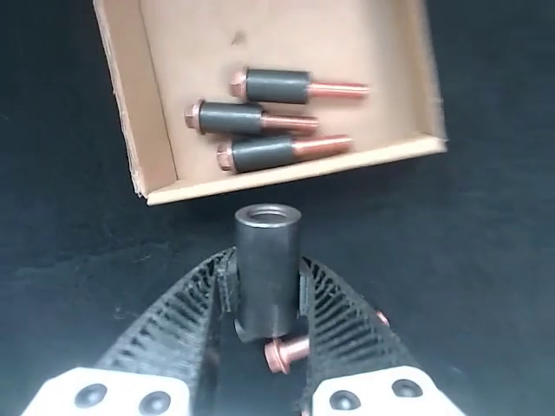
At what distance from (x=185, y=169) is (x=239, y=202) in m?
0.040

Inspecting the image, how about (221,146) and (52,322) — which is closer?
(221,146)

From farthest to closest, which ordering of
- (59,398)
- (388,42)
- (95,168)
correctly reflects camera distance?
(95,168), (388,42), (59,398)

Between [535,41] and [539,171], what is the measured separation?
6.8 cm

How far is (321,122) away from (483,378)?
180 mm

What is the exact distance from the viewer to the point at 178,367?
0.272 feet

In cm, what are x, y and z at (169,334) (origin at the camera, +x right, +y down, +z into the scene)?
(-2.4, 3.1, 9.3)

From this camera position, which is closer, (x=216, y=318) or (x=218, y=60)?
(x=216, y=318)

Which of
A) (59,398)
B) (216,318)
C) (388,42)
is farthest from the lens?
(388,42)

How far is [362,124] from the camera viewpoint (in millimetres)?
223

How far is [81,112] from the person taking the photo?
268 mm

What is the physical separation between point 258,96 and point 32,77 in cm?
16.7

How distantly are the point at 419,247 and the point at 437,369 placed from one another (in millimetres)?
77

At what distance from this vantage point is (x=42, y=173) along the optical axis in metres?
0.283

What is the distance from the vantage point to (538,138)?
21.0 cm

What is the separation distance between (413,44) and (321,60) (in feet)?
0.159

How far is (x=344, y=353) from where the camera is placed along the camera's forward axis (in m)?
0.089

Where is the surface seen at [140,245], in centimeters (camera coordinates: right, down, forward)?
(-9.1, 3.0, 27.1)

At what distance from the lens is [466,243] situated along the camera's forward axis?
0.743 ft

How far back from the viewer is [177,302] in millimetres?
104

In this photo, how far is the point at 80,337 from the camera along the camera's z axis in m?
0.294

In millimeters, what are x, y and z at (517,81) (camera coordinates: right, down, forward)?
(128, -64, 208)
